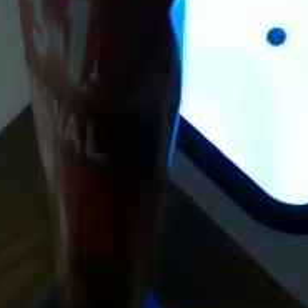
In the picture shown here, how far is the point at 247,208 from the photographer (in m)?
0.130

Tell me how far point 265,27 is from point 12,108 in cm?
15.9

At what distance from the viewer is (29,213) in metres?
0.250

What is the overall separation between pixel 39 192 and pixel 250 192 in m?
0.142

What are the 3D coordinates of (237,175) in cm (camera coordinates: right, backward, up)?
(1.9, -13.0, -0.5)

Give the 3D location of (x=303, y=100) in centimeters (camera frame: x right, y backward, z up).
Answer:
(3.3, -12.6, 1.2)

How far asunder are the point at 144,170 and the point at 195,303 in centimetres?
14.7

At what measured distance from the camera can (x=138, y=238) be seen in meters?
0.072

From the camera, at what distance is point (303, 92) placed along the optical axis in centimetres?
12.6

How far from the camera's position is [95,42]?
0.065 meters

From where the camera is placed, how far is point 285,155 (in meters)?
0.127

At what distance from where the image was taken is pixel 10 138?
0.262 m

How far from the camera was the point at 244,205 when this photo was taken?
13.0cm

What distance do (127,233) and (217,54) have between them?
0.070 meters

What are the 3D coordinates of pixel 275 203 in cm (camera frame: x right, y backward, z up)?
(2.7, -12.8, -1.1)

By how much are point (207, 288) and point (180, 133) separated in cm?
9.1

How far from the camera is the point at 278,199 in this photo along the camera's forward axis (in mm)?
128
